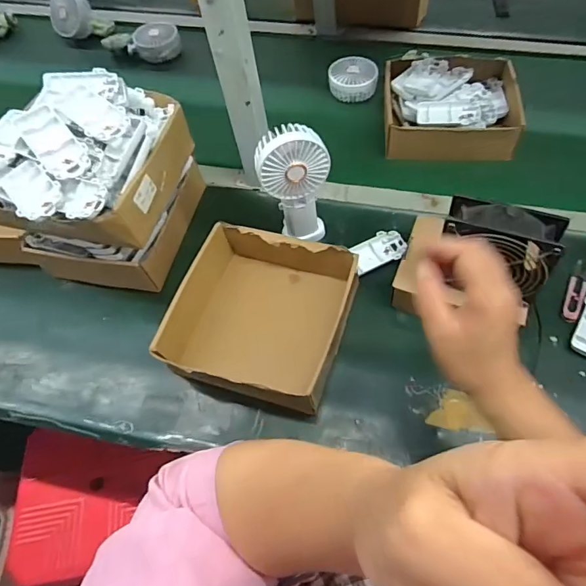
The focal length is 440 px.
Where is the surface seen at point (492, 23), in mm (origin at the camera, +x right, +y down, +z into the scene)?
(453, -607, 961)

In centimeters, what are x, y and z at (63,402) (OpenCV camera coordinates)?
(-28.5, 13.9, 57.8)

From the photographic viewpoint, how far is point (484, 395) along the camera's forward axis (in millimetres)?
321

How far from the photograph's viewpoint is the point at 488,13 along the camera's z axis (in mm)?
965

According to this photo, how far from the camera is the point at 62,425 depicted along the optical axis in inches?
22.57

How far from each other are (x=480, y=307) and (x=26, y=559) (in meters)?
0.84

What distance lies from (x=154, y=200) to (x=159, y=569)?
1.406 ft

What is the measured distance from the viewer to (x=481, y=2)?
0.98m

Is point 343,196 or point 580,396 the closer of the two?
point 580,396

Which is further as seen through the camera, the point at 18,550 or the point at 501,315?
the point at 18,550

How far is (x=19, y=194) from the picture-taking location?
51.7 cm

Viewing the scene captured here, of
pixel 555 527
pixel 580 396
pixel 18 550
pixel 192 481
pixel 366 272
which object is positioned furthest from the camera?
pixel 18 550

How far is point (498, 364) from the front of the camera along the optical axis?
1.032 ft

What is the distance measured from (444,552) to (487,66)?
84.3 cm

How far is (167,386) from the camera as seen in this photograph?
56.4 centimetres

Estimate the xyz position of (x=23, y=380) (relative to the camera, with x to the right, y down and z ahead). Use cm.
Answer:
(-34.3, 11.3, 59.7)

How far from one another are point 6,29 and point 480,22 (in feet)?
3.51

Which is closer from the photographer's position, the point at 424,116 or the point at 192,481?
the point at 192,481

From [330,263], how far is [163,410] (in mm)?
275

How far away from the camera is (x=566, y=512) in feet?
0.36

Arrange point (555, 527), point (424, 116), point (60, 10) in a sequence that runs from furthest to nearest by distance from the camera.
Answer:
point (60, 10), point (424, 116), point (555, 527)

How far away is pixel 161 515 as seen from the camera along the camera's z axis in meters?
0.29

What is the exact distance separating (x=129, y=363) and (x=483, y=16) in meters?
1.04
